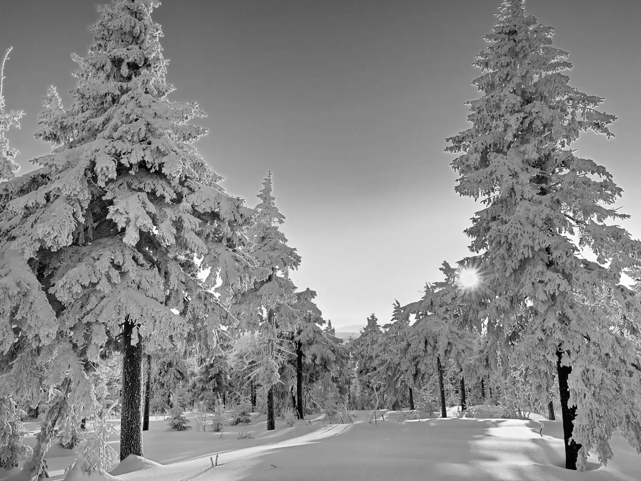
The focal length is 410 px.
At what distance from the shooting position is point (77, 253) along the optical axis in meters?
10.2

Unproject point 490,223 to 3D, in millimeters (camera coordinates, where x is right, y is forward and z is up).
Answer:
(4937, 11916, 494)

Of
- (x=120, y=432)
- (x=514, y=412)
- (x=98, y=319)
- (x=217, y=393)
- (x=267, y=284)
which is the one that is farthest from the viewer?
(x=217, y=393)

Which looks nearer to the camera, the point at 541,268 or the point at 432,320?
the point at 541,268

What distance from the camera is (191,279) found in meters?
11.2

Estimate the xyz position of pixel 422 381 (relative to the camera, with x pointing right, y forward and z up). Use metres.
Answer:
(8.17, 32.95, -11.40)

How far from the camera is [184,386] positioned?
4418 centimetres

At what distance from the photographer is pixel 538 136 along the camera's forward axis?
11.9 m

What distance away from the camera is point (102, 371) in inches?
524

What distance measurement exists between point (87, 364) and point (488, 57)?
1489cm

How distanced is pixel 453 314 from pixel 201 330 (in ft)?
25.9

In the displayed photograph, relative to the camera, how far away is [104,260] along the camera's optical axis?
9.44 meters

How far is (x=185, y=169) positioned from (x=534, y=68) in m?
10.3

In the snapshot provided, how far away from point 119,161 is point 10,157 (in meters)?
7.01

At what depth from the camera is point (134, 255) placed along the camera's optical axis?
10.5 metres

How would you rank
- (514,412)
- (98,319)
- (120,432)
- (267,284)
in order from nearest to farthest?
(98,319) < (120,432) < (267,284) < (514,412)

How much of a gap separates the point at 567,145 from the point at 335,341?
20.8 metres

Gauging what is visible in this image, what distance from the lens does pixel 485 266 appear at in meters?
12.0

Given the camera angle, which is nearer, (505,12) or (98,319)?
(98,319)

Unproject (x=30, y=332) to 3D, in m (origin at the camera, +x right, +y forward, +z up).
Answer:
(-6.12, 8.40, -1.95)

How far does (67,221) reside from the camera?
9110 millimetres

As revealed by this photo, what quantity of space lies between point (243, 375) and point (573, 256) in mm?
30760

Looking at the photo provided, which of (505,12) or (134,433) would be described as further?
(505,12)
